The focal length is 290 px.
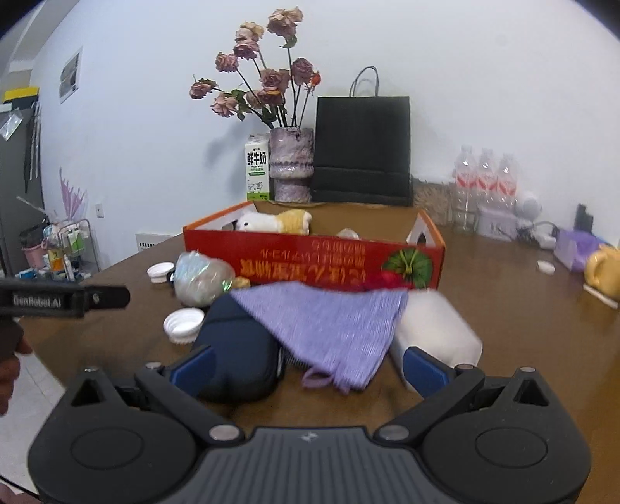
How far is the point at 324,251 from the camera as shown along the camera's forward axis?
32.0 cm

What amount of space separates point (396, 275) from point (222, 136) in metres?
0.91

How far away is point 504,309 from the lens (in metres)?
0.30

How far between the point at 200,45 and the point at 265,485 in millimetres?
1273

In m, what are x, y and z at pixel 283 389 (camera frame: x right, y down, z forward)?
(-0.020, 0.082, 0.206)

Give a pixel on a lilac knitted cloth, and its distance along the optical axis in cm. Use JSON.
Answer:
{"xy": [329, 325], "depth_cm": 24.4}

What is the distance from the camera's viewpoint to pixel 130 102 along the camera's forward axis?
0.98 meters

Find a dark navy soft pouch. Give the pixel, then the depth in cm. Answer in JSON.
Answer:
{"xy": [236, 349], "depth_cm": 20.5}

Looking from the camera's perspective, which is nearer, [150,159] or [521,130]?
[521,130]

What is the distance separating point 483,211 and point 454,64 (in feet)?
1.44

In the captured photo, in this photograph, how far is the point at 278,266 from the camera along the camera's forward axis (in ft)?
1.12

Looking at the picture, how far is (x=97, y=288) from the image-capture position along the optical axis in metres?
0.17

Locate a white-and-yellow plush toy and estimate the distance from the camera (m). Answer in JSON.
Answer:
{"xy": [271, 221], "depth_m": 0.458}

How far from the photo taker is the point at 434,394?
0.07 m

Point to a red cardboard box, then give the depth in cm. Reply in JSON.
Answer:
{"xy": [314, 266], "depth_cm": 33.1}

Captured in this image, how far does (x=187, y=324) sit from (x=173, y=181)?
102.9cm

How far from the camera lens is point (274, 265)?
1.129 ft

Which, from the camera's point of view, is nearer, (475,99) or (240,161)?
(475,99)

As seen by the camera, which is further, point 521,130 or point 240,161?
point 240,161

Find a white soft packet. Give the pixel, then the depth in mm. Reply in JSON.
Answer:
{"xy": [433, 330], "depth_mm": 205}

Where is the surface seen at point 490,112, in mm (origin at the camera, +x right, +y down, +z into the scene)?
(499, -466, 585)

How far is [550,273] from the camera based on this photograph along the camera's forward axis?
1.317 ft
